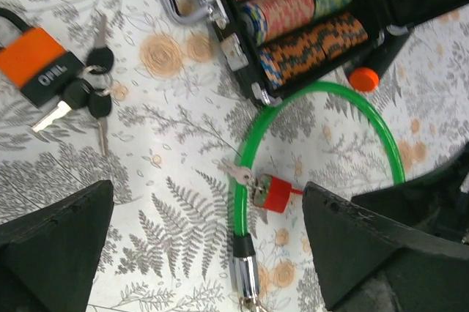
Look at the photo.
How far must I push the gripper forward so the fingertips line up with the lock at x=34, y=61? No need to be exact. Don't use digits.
ten centimetres

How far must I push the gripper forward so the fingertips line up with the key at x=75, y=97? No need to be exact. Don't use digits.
ten centimetres

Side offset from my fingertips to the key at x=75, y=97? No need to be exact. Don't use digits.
ten centimetres left

